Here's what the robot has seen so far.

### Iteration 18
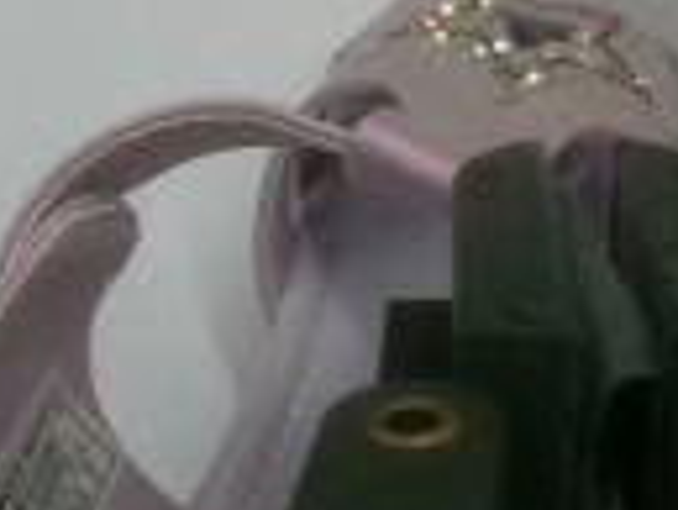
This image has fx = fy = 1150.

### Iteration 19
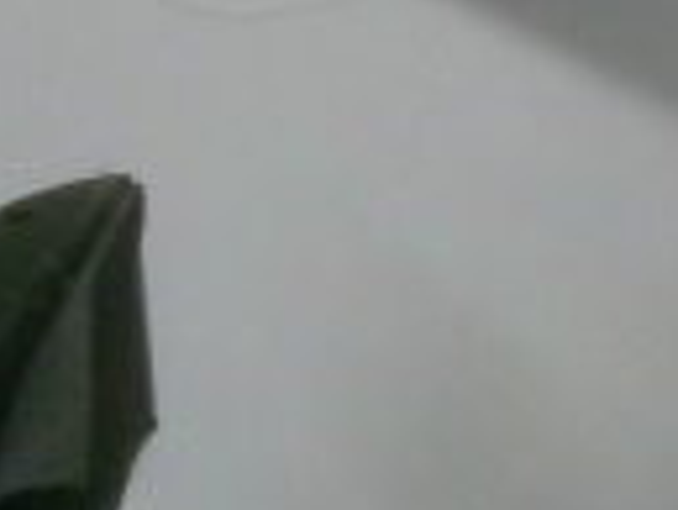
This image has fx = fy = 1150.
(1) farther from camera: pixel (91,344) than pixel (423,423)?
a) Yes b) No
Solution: b
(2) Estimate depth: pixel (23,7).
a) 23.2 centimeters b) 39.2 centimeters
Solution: a
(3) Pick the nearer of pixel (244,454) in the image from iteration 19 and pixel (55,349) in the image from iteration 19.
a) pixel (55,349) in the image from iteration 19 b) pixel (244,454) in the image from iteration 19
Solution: a
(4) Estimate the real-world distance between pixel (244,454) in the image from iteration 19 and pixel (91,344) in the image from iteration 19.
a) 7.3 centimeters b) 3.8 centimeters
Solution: a
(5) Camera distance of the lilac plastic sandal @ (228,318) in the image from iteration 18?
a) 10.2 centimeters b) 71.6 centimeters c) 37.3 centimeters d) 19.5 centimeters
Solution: d
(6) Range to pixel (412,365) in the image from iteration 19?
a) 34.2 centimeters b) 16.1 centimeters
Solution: b
